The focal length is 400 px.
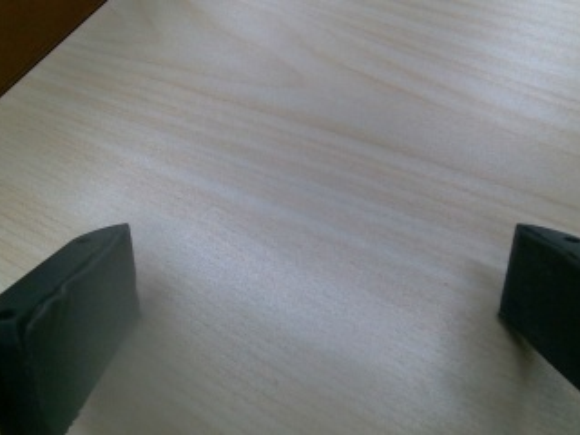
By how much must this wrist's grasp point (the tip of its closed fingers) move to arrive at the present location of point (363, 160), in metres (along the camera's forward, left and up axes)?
(0.007, -0.015, 0.024)

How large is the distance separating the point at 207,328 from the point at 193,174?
4.6 cm

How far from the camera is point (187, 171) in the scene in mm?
117

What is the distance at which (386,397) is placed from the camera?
9.0 centimetres

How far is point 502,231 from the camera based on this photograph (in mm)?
109

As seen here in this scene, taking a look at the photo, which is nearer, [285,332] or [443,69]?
[285,332]

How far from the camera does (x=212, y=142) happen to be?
0.122 metres

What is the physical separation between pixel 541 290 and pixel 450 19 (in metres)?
0.114

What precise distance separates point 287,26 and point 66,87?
81 millimetres

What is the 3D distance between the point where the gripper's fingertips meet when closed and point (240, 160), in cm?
3.3

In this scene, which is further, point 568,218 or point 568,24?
point 568,24

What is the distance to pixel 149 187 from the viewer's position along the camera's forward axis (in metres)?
0.115

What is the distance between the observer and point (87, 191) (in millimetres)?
114

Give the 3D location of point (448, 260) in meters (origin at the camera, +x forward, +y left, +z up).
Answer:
(0.105, -0.042, -0.011)

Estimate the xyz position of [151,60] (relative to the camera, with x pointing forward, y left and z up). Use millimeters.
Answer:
(137, 49, 55)

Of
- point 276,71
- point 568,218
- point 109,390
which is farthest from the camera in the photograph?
point 276,71

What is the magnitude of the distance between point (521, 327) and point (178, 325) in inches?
3.14

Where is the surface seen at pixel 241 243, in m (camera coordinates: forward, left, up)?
(0.107, 0.013, -0.007)

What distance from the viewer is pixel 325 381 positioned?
0.301ft

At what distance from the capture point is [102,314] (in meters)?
0.071

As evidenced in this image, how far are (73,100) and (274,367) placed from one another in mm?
107

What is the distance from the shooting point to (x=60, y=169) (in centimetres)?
11.7

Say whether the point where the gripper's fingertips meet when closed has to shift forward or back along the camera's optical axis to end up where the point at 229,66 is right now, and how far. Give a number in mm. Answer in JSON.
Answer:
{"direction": "forward", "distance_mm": 24}

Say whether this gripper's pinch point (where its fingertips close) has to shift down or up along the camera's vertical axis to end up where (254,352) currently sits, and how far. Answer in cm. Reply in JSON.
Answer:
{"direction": "down", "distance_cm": 2.6}

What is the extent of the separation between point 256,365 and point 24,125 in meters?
0.105

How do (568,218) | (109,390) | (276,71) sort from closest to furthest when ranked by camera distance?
(109,390) → (568,218) → (276,71)
